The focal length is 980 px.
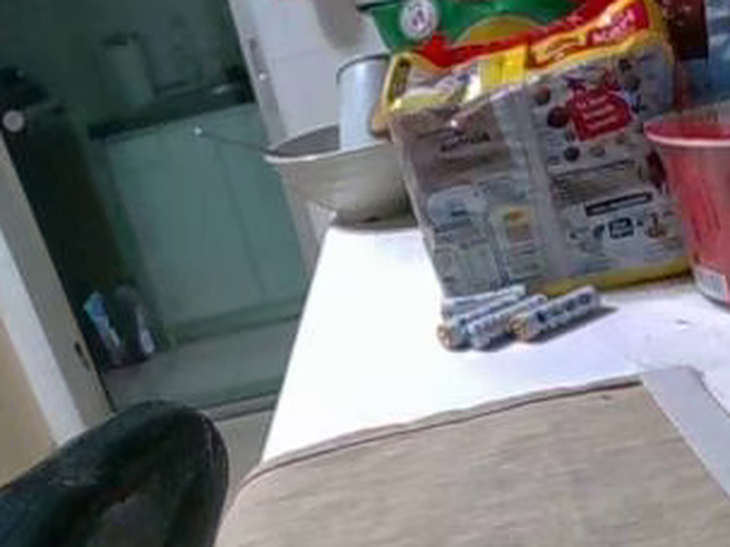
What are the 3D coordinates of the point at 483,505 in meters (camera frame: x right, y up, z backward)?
(0.042, -0.081, -0.329)

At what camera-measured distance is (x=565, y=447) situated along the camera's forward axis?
352 millimetres

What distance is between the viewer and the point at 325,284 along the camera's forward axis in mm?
638

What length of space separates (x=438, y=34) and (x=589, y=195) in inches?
6.11

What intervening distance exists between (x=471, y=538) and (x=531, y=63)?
26.9cm

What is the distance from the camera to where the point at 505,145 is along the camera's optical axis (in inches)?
19.24

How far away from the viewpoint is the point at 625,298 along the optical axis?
0.483 m

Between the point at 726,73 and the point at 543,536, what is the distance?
308 mm

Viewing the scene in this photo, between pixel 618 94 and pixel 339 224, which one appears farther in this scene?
pixel 339 224

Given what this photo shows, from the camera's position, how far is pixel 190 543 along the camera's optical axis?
9.5cm

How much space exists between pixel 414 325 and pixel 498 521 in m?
0.216

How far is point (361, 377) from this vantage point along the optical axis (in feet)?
1.546

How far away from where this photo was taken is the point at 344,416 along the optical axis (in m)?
0.433

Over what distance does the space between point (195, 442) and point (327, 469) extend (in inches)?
11.71

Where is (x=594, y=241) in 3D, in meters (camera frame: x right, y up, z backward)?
(0.120, 0.017, -0.494)

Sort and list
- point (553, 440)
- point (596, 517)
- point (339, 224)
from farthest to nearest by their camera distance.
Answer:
point (339, 224)
point (553, 440)
point (596, 517)

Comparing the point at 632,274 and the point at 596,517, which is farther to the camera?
the point at 632,274

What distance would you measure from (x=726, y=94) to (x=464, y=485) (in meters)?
0.275

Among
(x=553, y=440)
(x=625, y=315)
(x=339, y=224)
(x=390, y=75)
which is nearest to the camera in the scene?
(x=553, y=440)

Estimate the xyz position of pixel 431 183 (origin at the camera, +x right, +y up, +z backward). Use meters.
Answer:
(0.036, 0.047, -0.509)

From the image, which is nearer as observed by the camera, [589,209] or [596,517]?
[596,517]

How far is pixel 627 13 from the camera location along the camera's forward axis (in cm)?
47.5

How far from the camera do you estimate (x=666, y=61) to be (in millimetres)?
470
